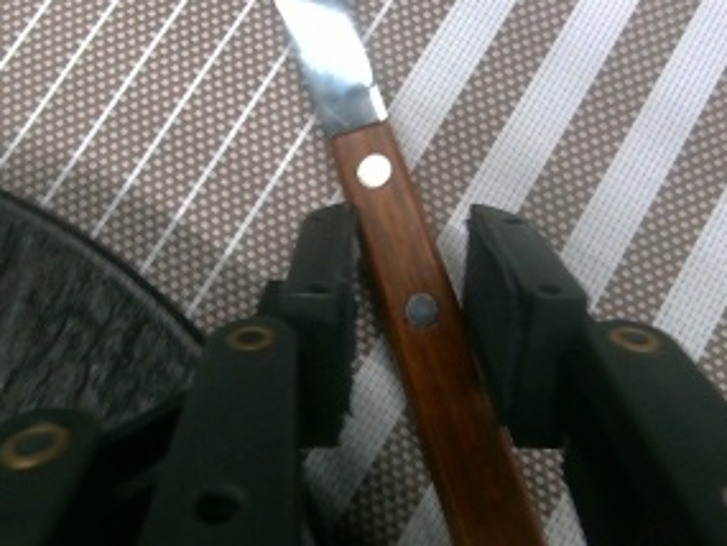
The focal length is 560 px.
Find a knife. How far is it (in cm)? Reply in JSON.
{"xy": [480, 491], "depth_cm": 8.5}
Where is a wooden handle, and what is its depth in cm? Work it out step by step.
Pixel: (462, 437)
Endpoints: (395, 354), (465, 330)
Size in the image = sqrt((465 - 395)^2 + (354 - 330)^2) = 74 px
Actual size: about 1.2 cm
Depth = focal length * actual size / size in the image = 560 * 1.2 / 74 = 9.1 cm
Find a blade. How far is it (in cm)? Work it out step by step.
Pixel: (320, 26)
Endpoints: (292, 35), (351, 16)
Size in the image = sqrt((351 - 292)^2 + (35 - 16)^2) = 62 px
Actual size: about 1.1 cm
Depth = focal length * actual size / size in the image = 560 * 1.1 / 62 = 9.9 cm
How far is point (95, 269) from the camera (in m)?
0.084
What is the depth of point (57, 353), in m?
0.079
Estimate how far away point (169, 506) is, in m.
0.048
